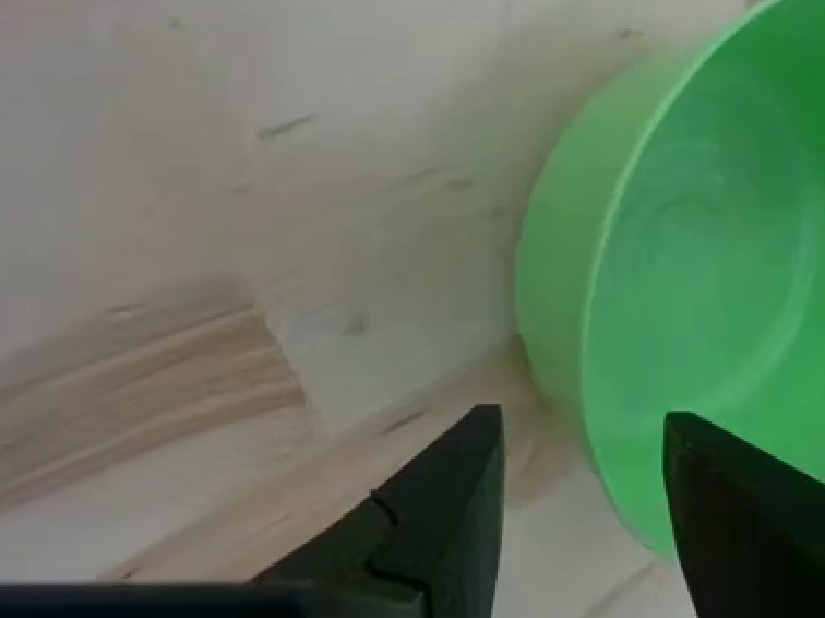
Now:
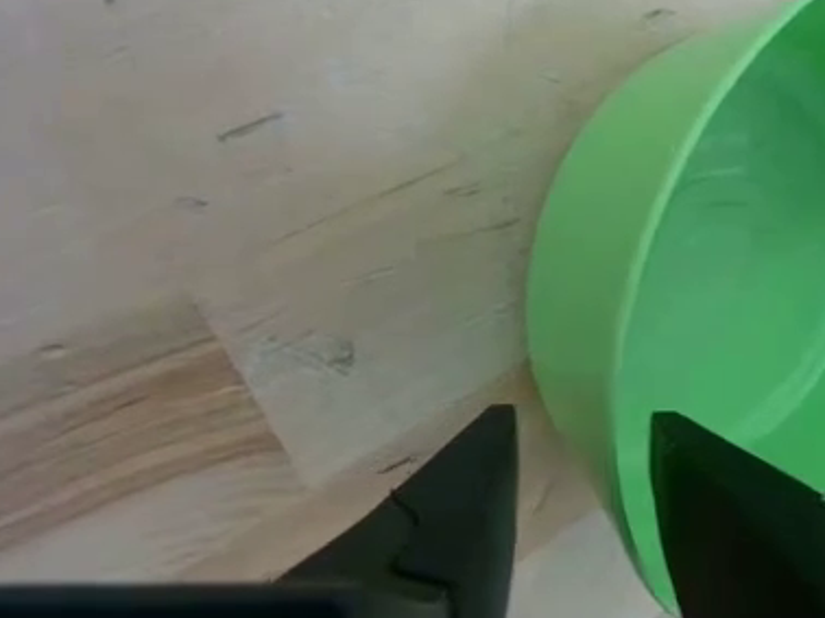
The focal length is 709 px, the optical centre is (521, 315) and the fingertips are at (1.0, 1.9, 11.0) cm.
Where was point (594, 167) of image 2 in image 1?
[571, 162]
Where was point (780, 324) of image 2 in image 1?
[742, 306]
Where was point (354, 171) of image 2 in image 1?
[370, 165]
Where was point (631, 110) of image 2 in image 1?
[602, 114]
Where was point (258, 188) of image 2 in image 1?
[290, 179]
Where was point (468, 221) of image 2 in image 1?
[465, 210]
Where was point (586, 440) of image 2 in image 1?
[569, 407]
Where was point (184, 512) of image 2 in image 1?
[225, 455]
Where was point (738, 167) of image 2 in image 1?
[698, 168]
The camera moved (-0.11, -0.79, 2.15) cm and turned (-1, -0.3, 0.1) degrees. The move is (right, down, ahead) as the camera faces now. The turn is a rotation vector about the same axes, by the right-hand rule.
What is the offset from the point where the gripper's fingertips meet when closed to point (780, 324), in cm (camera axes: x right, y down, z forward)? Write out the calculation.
Same point in image 1: (742, 306)
Lens distortion: small
Corrected for the turn = (742, 306) rotated by (1, 0.3, -0.1) degrees = (746, 293)
Disparity in x = 746 - 780 = -34 px
Pixels from centre = 746 - 521 = 225 px
Depth = (focal length × move right - pixels from centre × move ahead) / disparity = (709 × (-0.11) - 225 × 2.15) / (-34) = (-77.99 - 483.75) / (-34) = -561.74 / (-34) = 16.5 cm
Right of the camera = (x - centre x) × depth / focal length = (780 - 521) × 16.5 / 709 = 6.0 cm
Down from the camera = (y - centre y) × depth / focal length = (324 - 315) × 16.5 / 709 = 0.2 cm
From the fingertips = (right, down, depth) - fingertips = (6.0, 0.2, 16.5) - (1.0, 1.9, 11.0) = (5.0, -1.7, 5.5) cm
Between the fingers? no
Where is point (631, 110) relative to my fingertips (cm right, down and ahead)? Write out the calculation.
Same point in image 1: (602, 114)
Lens distortion: small
Corrected for the turn = (602, 114) rotated by (1, 0.3, -0.1) degrees = (606, 100)
Disparity in x = 606 - 631 = -25 px
Pixels from centre = 606 - 521 = 85 px
Depth = (focal length × move right - pixels from centre × move ahead) / disparity = (709 × (-0.11) - 85 × 2.15) / (-25) = (-77.99 - 182.75) / (-25) = -260.74 / (-25) = 10.4 cm
Right of the camera = (x - centre x) × depth / focal length = (631 - 521) × 10.4 / 709 = 1.6 cm
Down from the camera = (y - centre y) × depth / focal length = (110 - 315) × 10.4 / 709 = -3.0 cm
From the fingertips = (right, down, depth) - fingertips = (1.6, -3.0, 10.4) - (1.0, 1.9, 11.0) = (0.6, -4.9, -0.6) cm
Between the fingers? no
